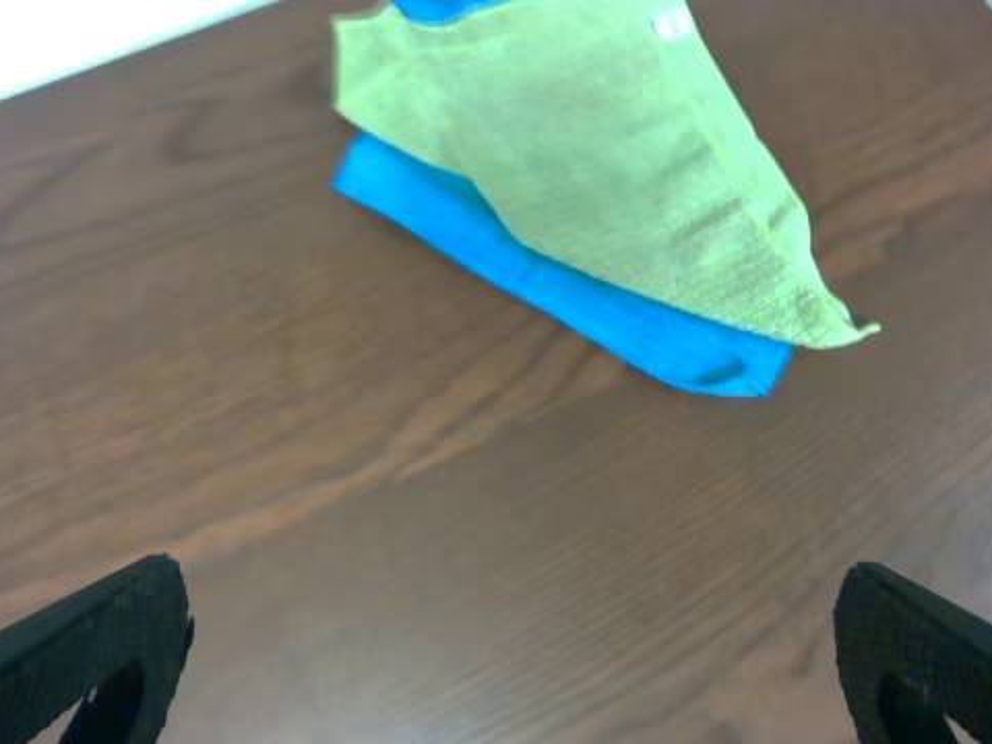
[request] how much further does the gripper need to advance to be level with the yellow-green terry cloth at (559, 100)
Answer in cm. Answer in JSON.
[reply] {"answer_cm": 37.6}
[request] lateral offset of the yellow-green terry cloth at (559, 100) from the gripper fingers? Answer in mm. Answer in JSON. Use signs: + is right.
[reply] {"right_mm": 31}
